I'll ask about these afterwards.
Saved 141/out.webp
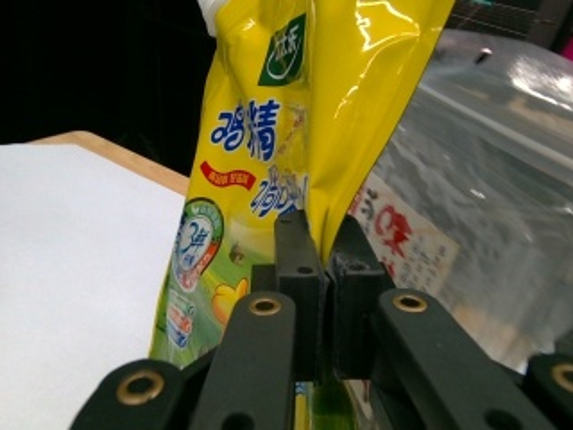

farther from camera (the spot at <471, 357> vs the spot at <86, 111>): The spot at <86, 111>
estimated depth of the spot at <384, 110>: 9 cm
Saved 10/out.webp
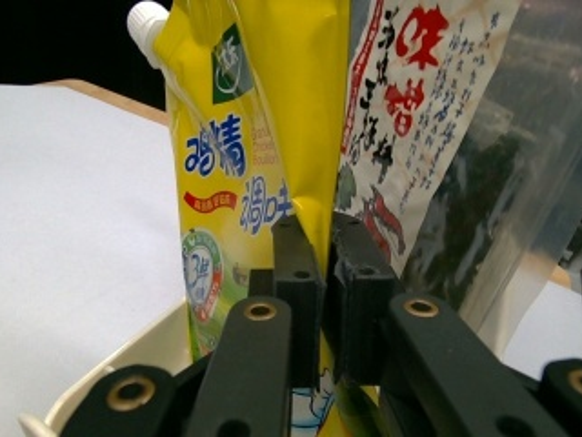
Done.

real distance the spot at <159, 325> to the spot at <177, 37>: 14 cm
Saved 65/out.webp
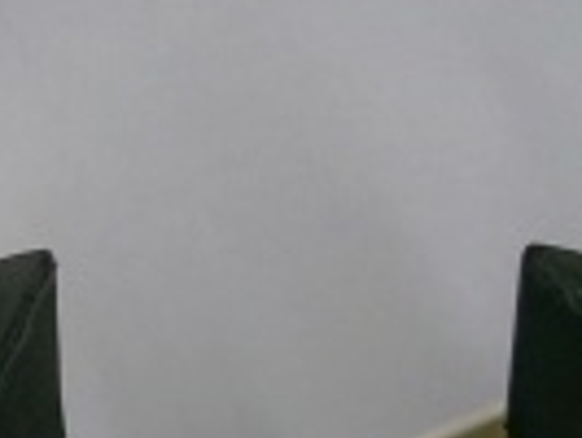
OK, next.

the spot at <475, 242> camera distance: 31 cm
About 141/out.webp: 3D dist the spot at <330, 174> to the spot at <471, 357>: 5 cm
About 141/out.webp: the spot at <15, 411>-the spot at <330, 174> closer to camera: The spot at <330, 174>
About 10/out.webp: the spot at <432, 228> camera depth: 16 cm
